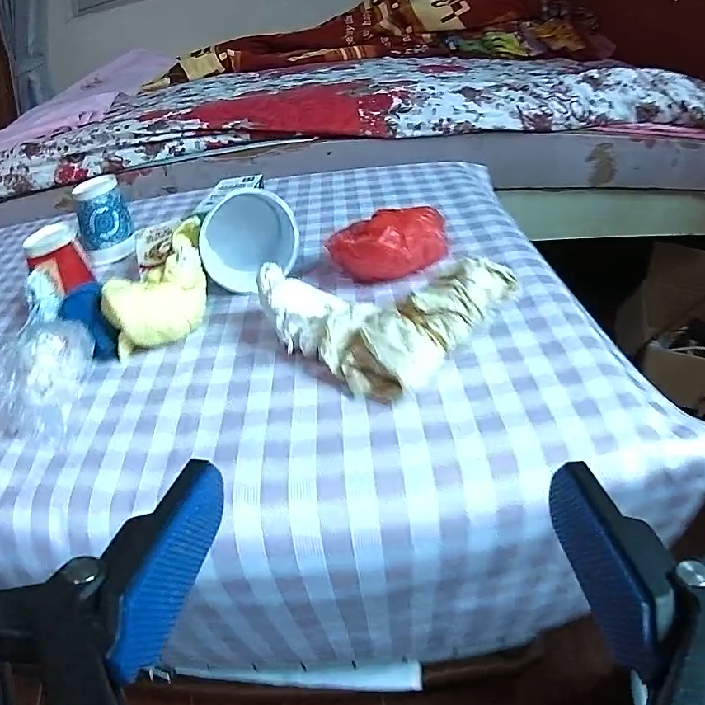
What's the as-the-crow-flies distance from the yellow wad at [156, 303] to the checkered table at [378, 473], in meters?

0.203

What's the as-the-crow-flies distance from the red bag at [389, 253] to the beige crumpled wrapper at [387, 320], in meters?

0.086

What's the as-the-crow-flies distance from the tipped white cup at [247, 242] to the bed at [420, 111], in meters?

0.423

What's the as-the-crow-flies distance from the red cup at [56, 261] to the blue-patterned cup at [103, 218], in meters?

0.120

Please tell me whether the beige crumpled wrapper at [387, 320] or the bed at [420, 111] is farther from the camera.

bed

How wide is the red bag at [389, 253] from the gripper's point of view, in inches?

2.3

